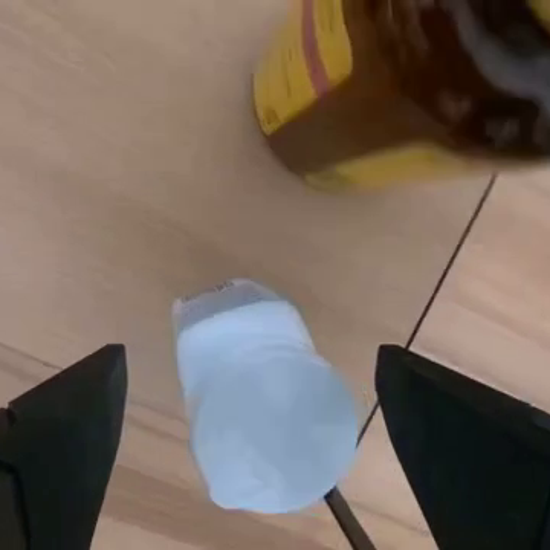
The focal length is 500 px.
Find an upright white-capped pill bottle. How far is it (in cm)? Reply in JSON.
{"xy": [263, 401], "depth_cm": 11.1}
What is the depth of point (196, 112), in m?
0.187
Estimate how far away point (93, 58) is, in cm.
18.3
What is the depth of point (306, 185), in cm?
19.3
